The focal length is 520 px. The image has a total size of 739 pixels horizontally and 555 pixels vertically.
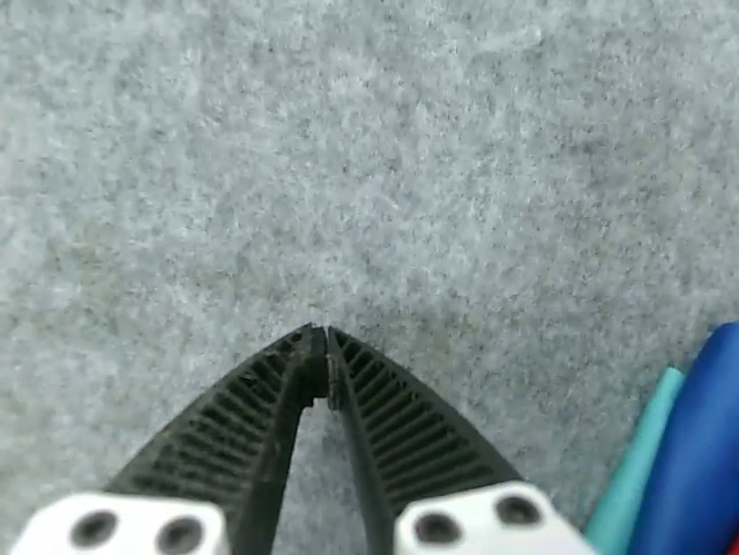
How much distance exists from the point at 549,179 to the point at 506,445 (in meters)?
0.075

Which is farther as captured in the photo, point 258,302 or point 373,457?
point 258,302

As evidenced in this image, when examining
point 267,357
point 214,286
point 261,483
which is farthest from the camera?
point 214,286

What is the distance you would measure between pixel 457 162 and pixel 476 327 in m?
0.046

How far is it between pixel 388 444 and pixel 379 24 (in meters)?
0.113

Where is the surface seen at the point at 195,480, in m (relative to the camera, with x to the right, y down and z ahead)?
(-0.027, 0.033, 0.083)

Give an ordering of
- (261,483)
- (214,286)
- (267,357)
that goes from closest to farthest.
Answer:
(261,483) → (267,357) → (214,286)

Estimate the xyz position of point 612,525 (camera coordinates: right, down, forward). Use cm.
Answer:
(6.4, 6.6, 13.6)

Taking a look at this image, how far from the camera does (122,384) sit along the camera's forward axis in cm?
13.4

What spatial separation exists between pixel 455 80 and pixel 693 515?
12.8 centimetres

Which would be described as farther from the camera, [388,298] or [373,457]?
[388,298]

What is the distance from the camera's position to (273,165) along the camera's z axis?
0.141m

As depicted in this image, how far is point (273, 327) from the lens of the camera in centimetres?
13.8

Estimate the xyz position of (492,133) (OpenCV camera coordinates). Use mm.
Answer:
(37, -39, 149)

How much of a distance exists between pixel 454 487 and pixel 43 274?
113mm

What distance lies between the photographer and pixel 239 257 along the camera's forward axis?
139mm

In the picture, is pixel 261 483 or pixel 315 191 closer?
pixel 261 483

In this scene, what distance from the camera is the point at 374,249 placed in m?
0.143

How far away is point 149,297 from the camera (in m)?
0.136

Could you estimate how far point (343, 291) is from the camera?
0.462 ft

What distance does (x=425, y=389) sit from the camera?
10.6cm

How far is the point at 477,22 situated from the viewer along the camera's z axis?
5.97 inches

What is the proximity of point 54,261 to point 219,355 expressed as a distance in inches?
1.89
